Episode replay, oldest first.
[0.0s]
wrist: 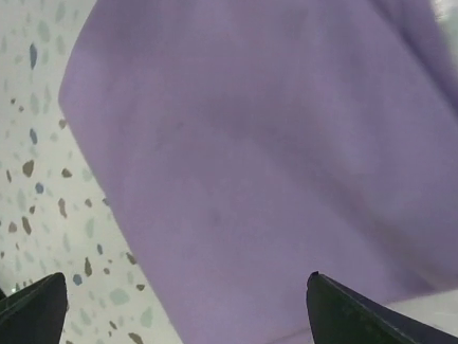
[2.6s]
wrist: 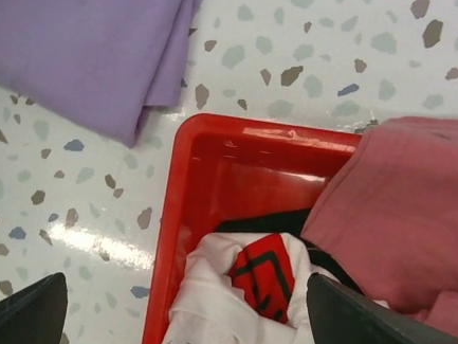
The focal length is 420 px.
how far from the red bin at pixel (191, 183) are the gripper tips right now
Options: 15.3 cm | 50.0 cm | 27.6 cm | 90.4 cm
15.3 cm
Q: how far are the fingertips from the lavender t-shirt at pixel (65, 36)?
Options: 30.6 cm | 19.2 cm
30.6 cm
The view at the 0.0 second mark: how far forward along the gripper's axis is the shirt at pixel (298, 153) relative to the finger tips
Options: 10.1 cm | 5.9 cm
10.1 cm
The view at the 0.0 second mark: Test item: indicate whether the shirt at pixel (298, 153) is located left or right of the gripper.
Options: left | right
right
